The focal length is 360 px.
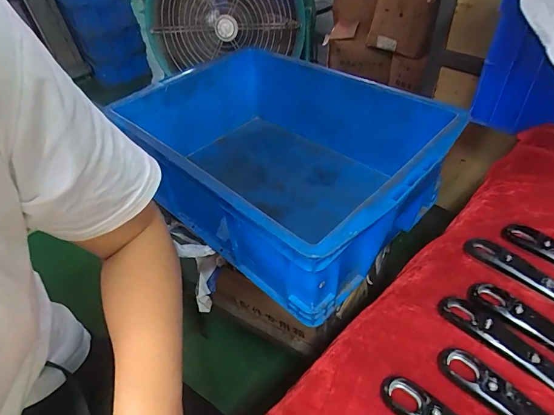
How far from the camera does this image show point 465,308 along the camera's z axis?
0.365 metres

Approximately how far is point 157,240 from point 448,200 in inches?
42.23

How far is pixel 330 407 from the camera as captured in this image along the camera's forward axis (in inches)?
12.37

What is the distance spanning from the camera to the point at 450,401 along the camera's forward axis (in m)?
0.309

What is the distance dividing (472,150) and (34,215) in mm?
1083

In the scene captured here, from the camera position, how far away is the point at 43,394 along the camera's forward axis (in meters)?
0.327

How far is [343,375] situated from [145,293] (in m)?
0.195

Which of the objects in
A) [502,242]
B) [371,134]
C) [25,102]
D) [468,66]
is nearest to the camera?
[25,102]

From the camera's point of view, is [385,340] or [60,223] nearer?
[60,223]

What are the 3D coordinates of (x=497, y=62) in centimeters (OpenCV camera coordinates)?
(35.8, -23.7, 59.6)

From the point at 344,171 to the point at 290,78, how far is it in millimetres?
225

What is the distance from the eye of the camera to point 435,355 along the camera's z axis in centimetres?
34.1

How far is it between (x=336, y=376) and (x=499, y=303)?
18.1cm

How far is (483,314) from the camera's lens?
35.6 centimetres

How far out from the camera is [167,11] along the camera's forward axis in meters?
1.102

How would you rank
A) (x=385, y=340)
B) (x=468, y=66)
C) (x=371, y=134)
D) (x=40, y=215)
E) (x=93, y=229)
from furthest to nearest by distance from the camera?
1. (x=468, y=66)
2. (x=371, y=134)
3. (x=385, y=340)
4. (x=93, y=229)
5. (x=40, y=215)

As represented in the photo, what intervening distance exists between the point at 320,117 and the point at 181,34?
652 millimetres

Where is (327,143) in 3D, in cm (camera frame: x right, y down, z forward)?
(10.7, -13.5, 76.0)

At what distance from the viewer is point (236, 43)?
1.102 m

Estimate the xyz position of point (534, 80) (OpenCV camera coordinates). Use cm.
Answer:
(34.2, -17.0, 48.8)

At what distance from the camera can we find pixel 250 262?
0.523 meters

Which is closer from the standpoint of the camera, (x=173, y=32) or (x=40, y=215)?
(x=40, y=215)
